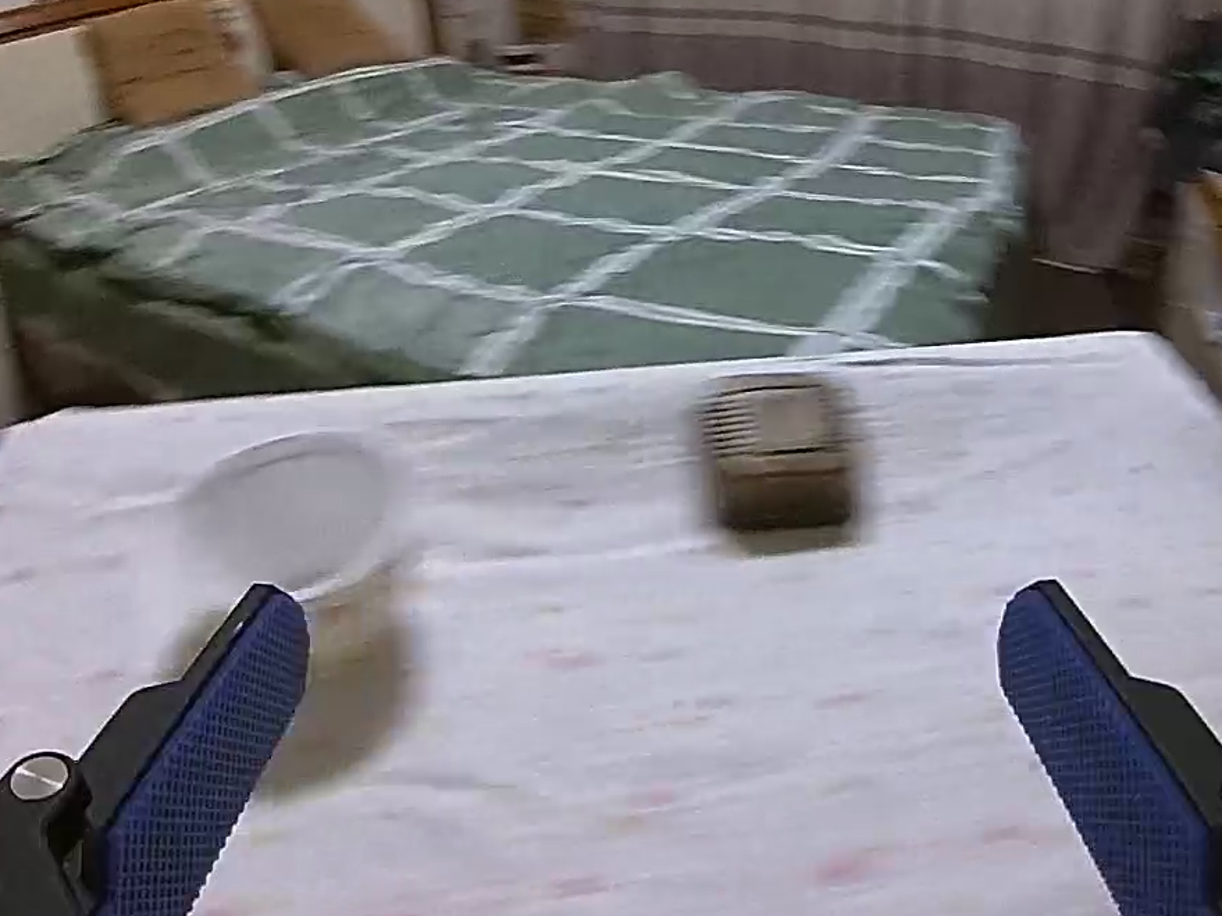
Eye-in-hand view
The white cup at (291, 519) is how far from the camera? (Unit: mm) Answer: 288mm.
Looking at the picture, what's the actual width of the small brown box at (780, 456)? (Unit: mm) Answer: 64mm.
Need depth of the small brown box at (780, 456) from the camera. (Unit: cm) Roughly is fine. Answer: 34cm.
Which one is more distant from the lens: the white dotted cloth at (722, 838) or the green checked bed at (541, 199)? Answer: The green checked bed.
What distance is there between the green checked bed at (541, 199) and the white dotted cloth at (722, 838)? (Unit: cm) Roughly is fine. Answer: 130cm.
